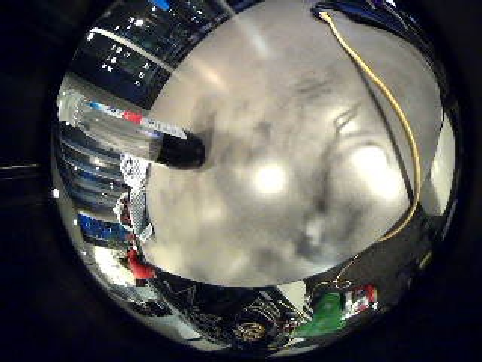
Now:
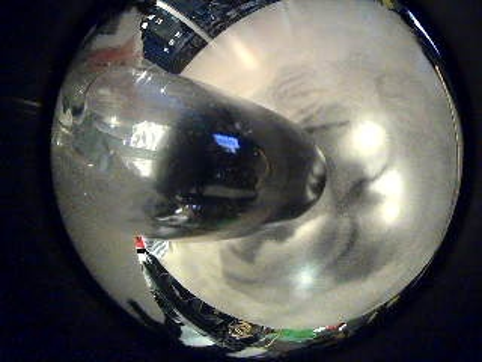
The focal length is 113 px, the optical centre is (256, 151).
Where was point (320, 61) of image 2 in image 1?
[206, 81]
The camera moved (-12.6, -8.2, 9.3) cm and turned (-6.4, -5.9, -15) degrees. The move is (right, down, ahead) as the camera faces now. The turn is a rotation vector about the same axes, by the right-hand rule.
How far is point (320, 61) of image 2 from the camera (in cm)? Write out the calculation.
Same point in image 1: (206, 81)
Lens distortion: too large to triangulate
Estimated depth: about 10.9 cm
